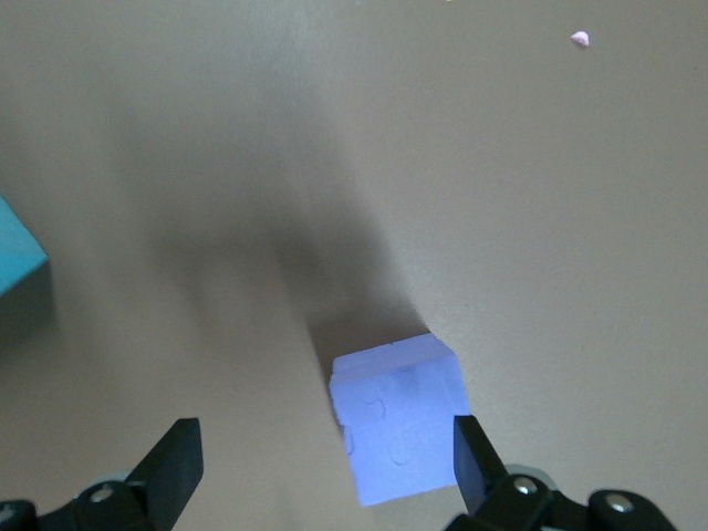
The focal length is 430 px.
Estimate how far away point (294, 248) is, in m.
0.249
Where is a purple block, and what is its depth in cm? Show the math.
Pixel: (396, 393)
Edge pixels: (345, 434), (466, 402)
Span in the image = √((466 − 345)² + (434 − 402)²) = 125 px
True span ≈ 5.7 cm
Distance = focal length × true span / span in the image = 430 × 5.7 / 125 = 19.6 cm
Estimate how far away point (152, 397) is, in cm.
24.6
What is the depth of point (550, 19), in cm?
25.4
